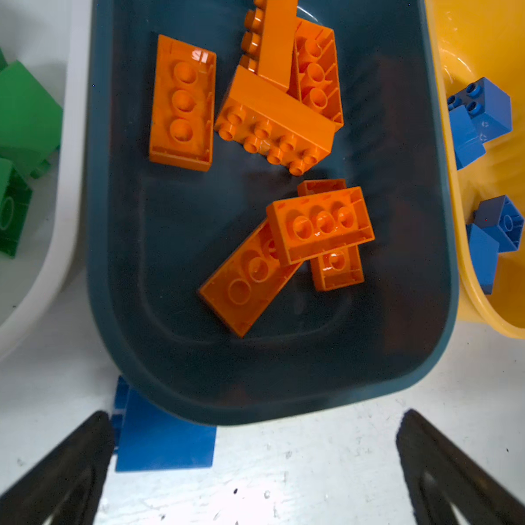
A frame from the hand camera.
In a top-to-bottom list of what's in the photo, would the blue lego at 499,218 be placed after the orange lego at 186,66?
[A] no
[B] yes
[B]
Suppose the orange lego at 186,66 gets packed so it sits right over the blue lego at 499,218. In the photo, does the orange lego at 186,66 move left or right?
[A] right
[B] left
[A]
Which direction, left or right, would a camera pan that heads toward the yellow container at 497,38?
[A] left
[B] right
[B]
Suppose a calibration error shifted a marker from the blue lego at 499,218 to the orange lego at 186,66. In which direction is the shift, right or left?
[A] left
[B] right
[A]
